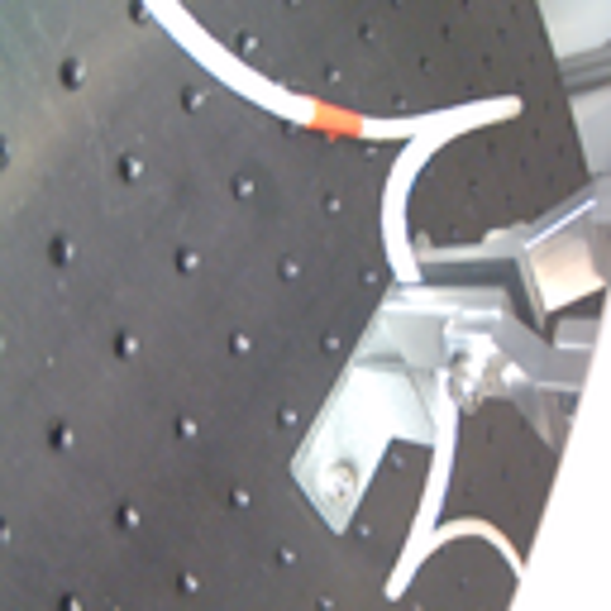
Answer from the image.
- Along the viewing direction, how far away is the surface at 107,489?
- Close to 12.4 cm.
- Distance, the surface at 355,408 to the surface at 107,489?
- Just about 8.5 cm.
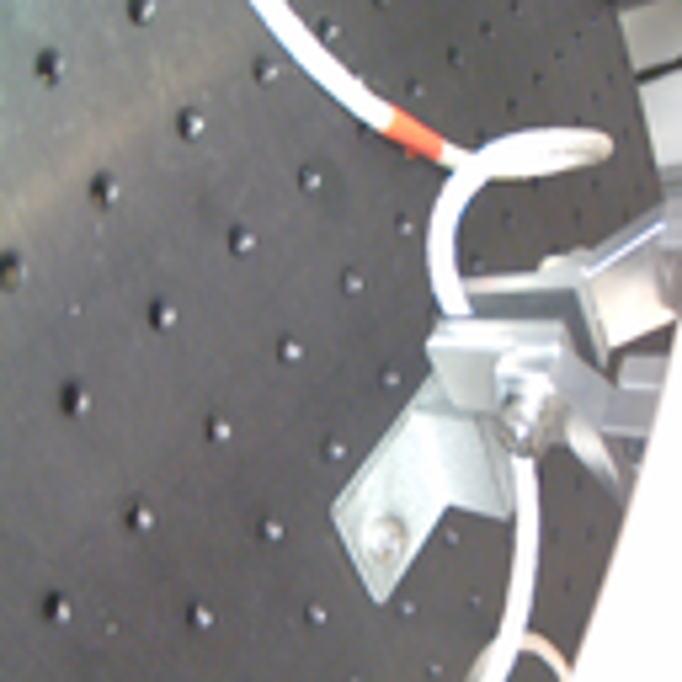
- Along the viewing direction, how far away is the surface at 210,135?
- Close to 13.2 cm.
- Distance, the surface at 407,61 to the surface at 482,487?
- Just about 10.2 cm.
